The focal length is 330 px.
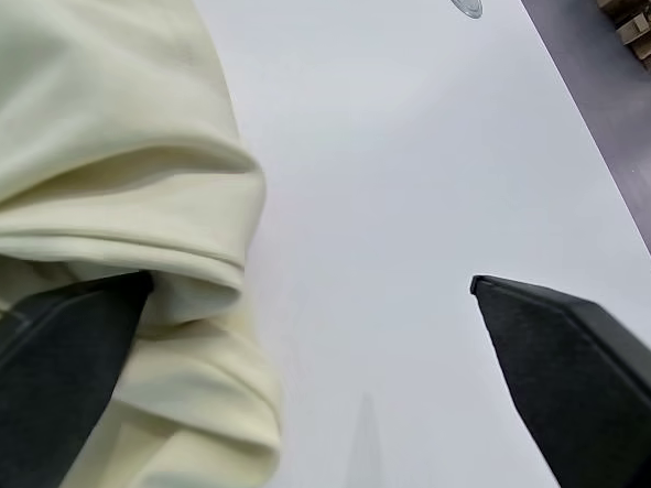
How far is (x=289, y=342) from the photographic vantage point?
121 millimetres

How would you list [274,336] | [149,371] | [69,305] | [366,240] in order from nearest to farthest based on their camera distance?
1. [69,305]
2. [149,371]
3. [274,336]
4. [366,240]

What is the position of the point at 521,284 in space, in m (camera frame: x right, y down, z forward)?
(0.049, 0.010, 0.084)

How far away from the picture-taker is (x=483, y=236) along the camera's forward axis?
8.28 inches

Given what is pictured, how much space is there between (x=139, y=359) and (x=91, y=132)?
56mm

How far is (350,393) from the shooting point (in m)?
0.13

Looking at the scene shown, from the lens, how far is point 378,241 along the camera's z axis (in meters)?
0.16

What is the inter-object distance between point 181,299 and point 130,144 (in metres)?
0.04

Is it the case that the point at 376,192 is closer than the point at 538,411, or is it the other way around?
the point at 538,411

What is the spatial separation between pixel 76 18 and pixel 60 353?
0.08 metres

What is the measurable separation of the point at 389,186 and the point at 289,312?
0.304ft

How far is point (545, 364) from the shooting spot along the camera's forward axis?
68 mm

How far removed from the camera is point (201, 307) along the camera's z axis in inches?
3.39

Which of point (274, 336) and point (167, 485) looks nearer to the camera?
point (167, 485)

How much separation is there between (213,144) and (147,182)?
0.064ft

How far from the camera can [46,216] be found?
2.77 inches

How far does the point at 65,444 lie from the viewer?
6.1 cm

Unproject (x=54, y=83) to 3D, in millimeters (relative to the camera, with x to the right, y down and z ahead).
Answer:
(-62, -37, 76)

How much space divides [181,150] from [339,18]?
170mm

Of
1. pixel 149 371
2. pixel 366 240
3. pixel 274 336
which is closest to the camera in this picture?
pixel 149 371

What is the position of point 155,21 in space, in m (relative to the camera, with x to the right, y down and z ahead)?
(-0.050, -0.066, 0.101)

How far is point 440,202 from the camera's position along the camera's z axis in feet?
0.66
